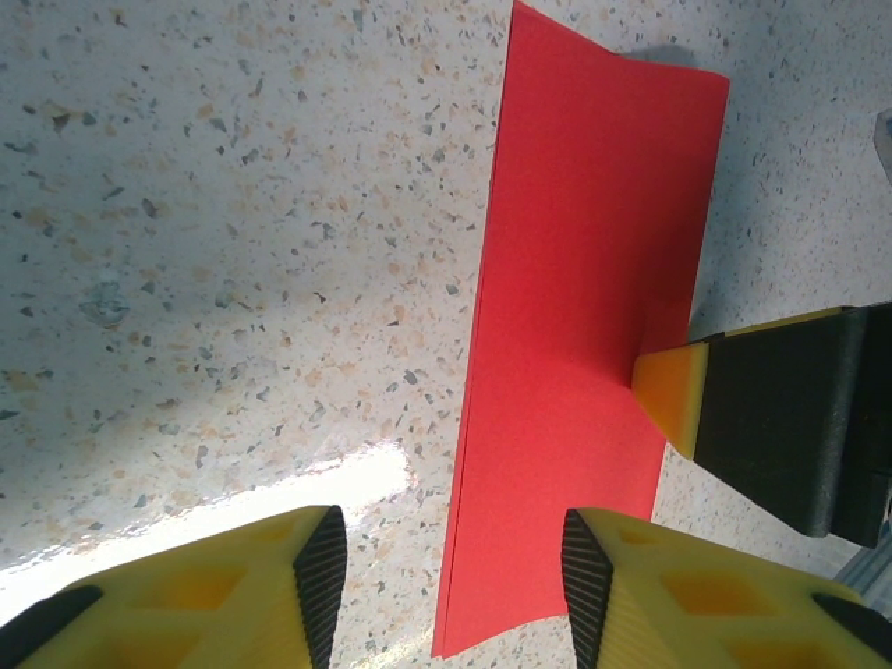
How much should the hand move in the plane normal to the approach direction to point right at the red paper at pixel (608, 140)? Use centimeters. Go 5.0 centimeters right and 4.9 centimeters up.
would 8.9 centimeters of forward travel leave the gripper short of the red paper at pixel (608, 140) yes
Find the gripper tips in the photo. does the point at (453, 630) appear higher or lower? The point at (453, 630) is lower in the photo.
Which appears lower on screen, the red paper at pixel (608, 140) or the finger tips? In the picture, the finger tips appear lower than the red paper at pixel (608, 140).
